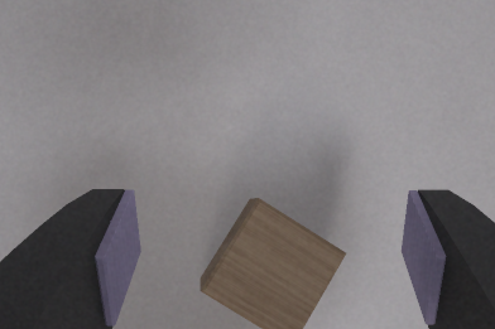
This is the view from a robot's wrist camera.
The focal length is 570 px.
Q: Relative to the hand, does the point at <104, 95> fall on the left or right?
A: left
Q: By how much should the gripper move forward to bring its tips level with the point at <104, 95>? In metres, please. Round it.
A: I'd say 0.08 metres.
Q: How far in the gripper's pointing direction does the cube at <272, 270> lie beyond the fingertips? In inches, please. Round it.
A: Around 1 inch to go.
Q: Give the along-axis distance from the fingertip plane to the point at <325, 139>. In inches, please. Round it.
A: 3 inches.
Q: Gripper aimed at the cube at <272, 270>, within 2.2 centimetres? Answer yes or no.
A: No
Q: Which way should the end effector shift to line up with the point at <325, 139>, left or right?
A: From what I can see, right.
